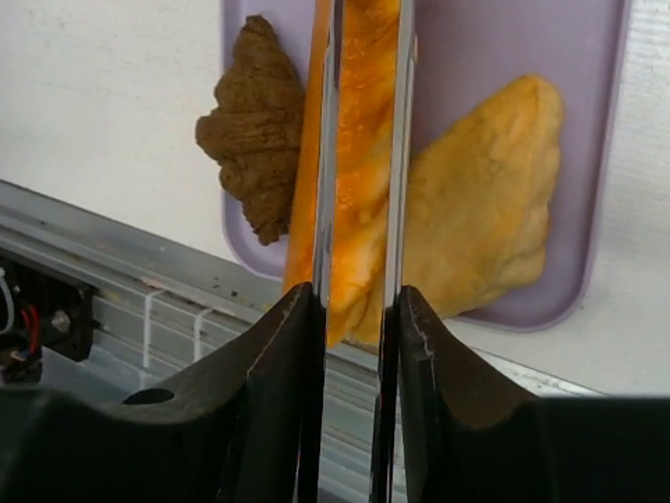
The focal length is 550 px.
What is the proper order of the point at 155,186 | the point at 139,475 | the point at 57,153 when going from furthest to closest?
1. the point at 57,153
2. the point at 155,186
3. the point at 139,475

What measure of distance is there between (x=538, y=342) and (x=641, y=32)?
0.518 feet

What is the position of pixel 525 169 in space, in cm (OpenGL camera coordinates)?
(7.7, 3.3, -21.4)

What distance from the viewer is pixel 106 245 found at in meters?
0.449

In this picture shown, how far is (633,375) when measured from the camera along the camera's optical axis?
26.2 cm

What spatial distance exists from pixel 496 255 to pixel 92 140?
327 mm

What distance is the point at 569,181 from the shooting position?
10.02 inches

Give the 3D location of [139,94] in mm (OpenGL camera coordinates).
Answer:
(-135, 109, -386)

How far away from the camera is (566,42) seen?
24.3 cm

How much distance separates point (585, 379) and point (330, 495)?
196 millimetres

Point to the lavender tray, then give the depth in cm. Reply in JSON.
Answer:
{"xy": [518, 9], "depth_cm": 25.1}

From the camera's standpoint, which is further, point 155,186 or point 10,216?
point 10,216

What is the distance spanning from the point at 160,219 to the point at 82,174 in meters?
0.084

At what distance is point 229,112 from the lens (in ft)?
0.966

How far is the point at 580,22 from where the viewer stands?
9.40 inches

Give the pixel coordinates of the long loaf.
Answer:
[368,64]

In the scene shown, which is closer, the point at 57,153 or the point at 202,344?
the point at 202,344

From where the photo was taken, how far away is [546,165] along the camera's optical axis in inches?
8.38

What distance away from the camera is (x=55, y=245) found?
0.485 meters
